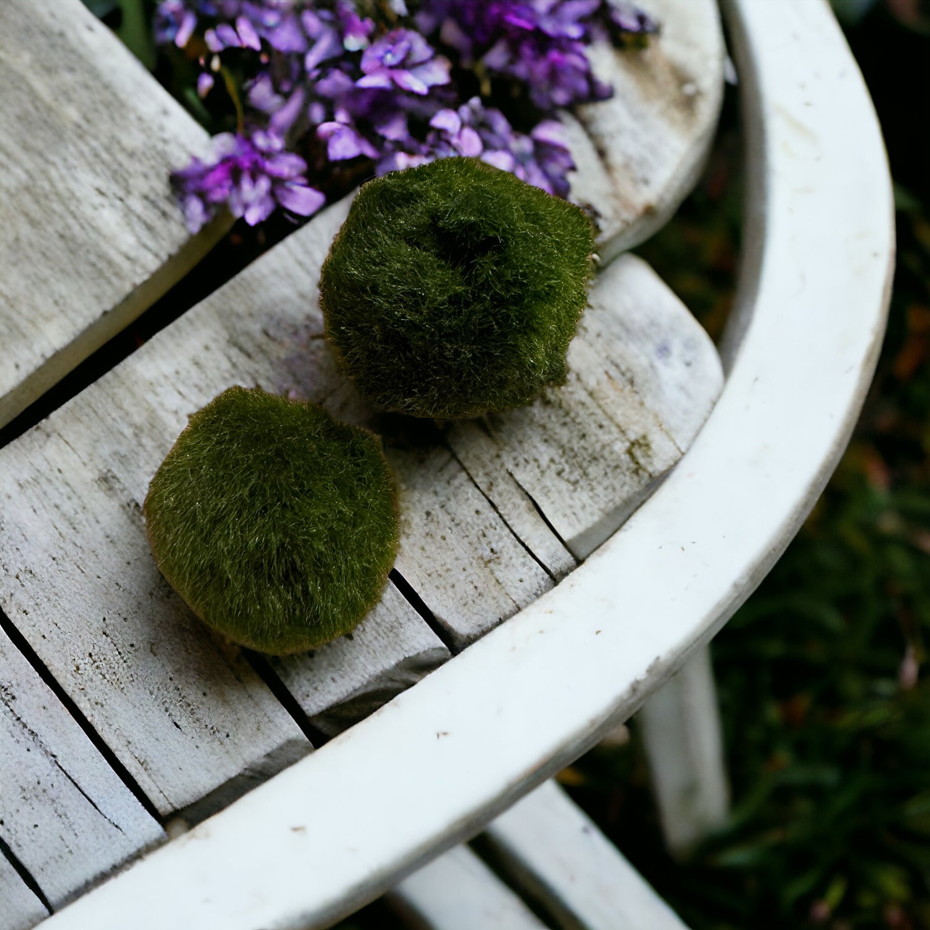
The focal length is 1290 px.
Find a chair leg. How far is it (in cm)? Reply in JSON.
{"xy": [687, 754], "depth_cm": 65.7}
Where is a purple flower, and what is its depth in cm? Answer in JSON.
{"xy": [245, 182], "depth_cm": 43.6}
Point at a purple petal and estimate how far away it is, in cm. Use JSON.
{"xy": [345, 142], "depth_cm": 43.7}
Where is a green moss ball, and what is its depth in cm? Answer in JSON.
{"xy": [456, 288], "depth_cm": 39.4}
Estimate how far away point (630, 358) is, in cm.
45.2
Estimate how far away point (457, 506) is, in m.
0.438
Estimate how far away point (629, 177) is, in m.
0.462
